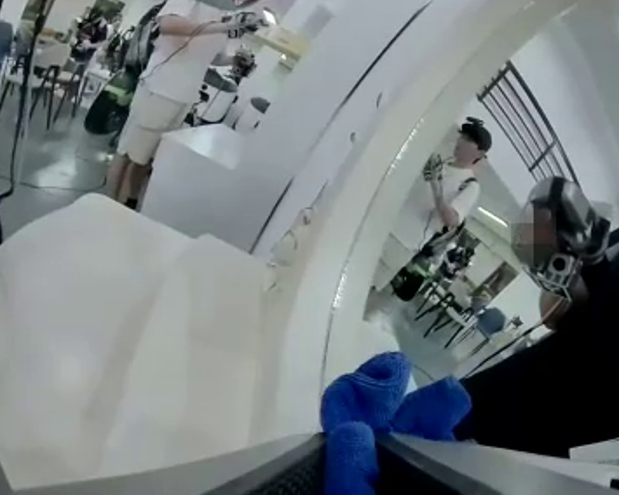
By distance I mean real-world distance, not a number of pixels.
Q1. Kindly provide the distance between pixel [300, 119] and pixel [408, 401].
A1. 119.4 cm or so.

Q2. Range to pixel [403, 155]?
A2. It's 25.5 cm away.

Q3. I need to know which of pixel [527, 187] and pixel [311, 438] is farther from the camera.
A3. Pixel [527, 187] is further away.

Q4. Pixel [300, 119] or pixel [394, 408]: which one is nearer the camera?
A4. Pixel [394, 408], it seems.

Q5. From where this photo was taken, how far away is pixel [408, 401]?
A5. Roughly 9.8 cm from the viewpoint.

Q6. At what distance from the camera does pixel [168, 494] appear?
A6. 4.4 cm or so.

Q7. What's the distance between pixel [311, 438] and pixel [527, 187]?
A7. 511.6 cm

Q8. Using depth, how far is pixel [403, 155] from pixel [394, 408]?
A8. Looks like 23.6 cm.

